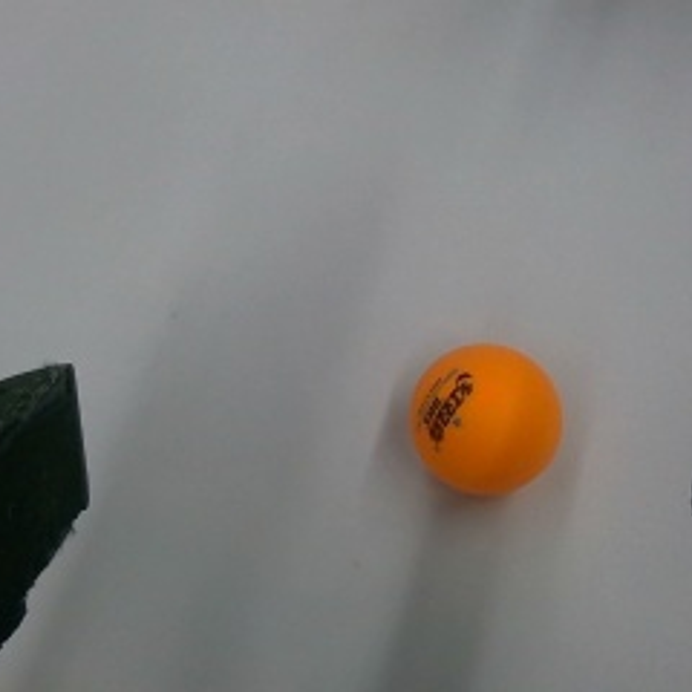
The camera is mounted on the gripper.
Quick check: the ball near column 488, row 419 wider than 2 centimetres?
yes
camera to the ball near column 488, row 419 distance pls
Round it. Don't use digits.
sixteen centimetres
